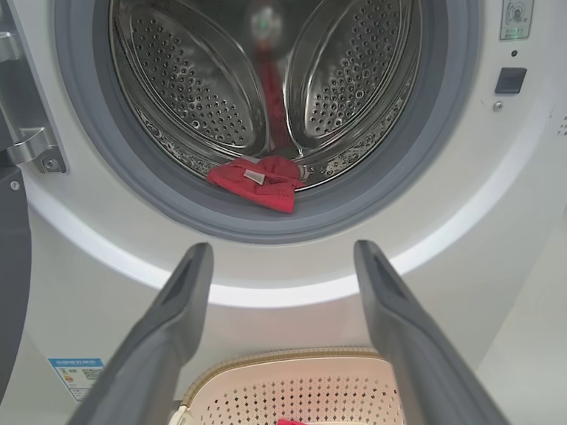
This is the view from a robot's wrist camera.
Next: the point at <441, 209> or the point at <524, 16>, which is closer to the camera? -> the point at <524, 16>
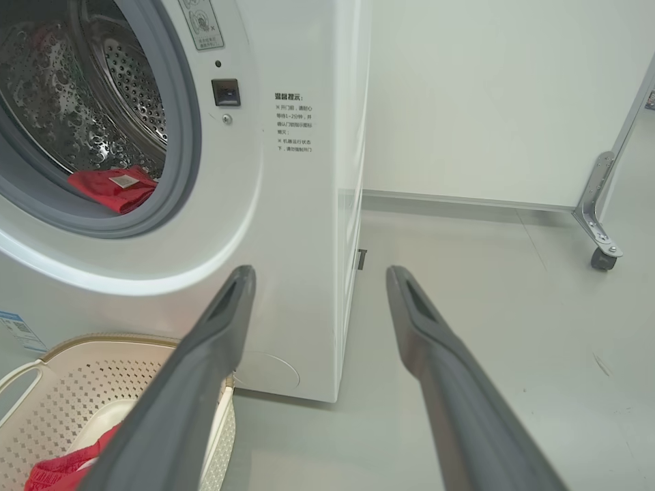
Next: the point at <314, 198> or the point at <138, 202>, which is closer to the camera? -> the point at <314, 198>
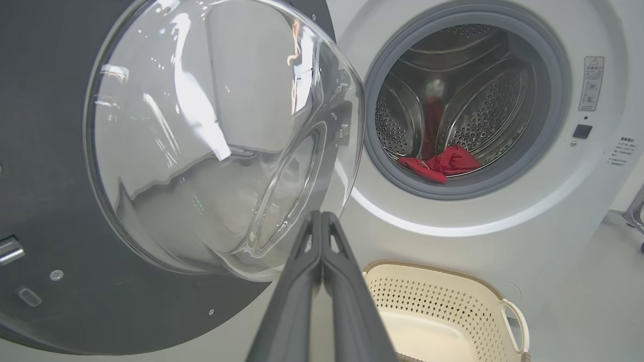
Next: the point at <187, 353> or the point at <599, 142>, which is closer to the camera? -> the point at <599, 142>
